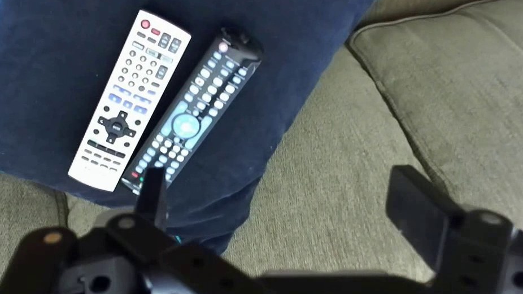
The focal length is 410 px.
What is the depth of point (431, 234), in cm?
13.1
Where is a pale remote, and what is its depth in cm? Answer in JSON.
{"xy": [152, 51], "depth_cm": 37.4}
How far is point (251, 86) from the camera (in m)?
0.43
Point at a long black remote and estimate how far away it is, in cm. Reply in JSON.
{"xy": [230, 62], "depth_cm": 37.7}
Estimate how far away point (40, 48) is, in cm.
37.9
